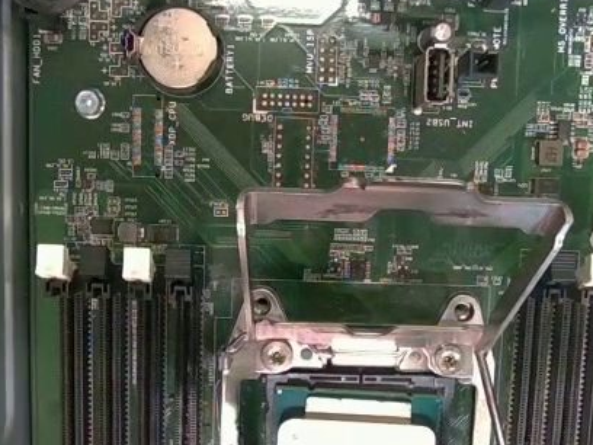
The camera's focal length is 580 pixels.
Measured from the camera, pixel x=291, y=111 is 157 mm away.
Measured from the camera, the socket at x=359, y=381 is 155 mm away.
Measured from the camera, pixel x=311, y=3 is 155 mm away.
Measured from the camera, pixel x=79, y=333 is 157 mm away.
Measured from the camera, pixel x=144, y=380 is 158 mm away.
